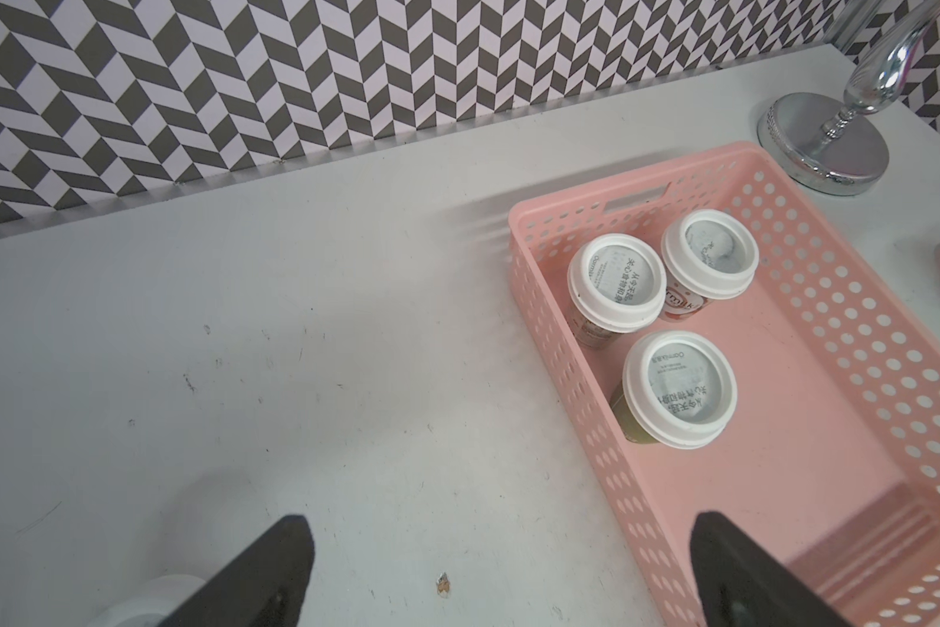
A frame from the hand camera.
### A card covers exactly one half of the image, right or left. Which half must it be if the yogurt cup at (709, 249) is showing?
Left.

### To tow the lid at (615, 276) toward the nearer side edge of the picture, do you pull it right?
Yes.

